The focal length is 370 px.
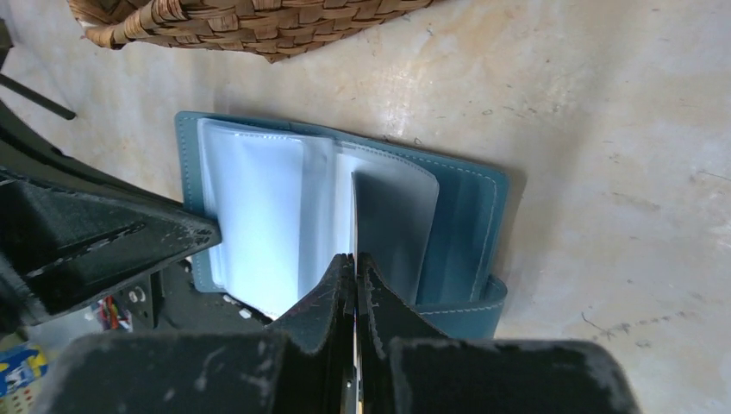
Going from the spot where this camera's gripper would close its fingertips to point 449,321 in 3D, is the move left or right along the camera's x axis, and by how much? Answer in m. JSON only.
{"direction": "right", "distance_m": 0.033}

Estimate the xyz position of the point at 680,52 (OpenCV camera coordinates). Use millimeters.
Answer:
(84, -42, 98)

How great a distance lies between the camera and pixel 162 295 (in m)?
0.301

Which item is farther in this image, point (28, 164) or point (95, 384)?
point (28, 164)

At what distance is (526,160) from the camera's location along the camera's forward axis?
0.414 ft

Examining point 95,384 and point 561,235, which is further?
point 561,235

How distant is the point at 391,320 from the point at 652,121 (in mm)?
93

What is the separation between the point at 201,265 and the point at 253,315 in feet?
0.171

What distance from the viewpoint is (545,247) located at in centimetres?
13.0

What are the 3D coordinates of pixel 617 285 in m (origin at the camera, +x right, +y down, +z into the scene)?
(0.082, 0.025, 0.120)

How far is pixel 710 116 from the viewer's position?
0.321ft

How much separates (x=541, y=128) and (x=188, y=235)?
0.168 metres

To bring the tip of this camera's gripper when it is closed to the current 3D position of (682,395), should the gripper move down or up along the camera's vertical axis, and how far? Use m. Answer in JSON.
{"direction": "down", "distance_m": 0.039}

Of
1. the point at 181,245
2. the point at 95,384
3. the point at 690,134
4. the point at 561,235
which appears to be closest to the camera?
the point at 95,384

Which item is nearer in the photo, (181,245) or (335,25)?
(335,25)

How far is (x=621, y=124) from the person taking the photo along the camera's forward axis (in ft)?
0.357

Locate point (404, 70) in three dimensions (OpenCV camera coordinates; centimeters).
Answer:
(1.5, -5.3, 14.2)

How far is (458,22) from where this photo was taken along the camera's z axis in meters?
0.126

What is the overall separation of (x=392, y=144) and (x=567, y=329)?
95 mm

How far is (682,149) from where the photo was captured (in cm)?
10.3

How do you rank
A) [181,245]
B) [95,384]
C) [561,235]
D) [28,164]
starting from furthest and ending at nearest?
[181,245] > [28,164] > [561,235] > [95,384]

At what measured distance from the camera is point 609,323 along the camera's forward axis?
12.5 cm

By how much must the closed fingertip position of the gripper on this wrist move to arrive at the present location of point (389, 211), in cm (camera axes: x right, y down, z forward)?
(1.3, -2.0, 0.3)

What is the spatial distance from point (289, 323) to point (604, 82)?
0.110 m

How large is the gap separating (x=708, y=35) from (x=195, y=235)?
0.684ft

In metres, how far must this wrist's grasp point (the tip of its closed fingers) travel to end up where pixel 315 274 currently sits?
0.041

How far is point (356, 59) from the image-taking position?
0.152 meters
